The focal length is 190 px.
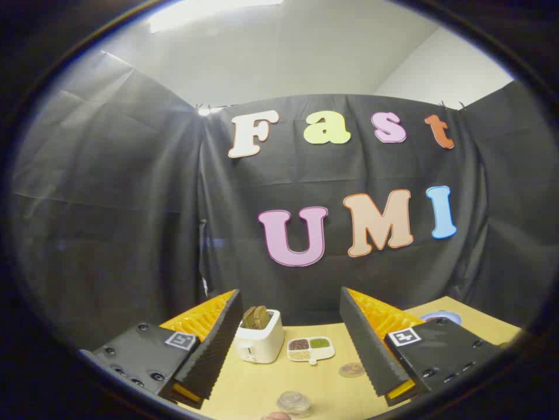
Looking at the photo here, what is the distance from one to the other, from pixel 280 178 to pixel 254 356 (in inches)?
32.98

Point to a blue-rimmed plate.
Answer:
[452, 316]

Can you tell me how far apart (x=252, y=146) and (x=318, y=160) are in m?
0.354

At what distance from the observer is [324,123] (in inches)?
36.93

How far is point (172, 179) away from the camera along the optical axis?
78.1cm

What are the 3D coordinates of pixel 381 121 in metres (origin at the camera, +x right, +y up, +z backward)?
(0.589, 0.621, -0.907)

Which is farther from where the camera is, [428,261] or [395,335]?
[428,261]

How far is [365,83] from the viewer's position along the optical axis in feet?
5.295

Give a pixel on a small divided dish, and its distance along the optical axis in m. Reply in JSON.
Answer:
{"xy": [311, 349], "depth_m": 0.459}

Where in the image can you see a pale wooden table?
(325, 385)

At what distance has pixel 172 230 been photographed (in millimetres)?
747

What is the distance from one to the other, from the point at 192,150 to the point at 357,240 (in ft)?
3.258

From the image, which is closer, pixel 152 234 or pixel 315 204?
pixel 152 234

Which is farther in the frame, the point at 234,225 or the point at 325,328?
the point at 234,225

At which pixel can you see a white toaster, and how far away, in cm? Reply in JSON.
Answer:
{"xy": [259, 343], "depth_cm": 40.0}

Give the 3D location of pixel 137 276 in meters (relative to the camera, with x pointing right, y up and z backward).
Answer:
(-0.539, -0.273, -0.523)

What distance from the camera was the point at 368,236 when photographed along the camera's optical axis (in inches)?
31.72

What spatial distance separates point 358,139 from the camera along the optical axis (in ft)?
2.949

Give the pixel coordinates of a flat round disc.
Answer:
[351, 369]

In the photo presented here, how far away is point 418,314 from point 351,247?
1.639 feet

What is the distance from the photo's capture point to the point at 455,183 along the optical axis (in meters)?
0.785

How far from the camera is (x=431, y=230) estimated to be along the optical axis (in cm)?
75.9
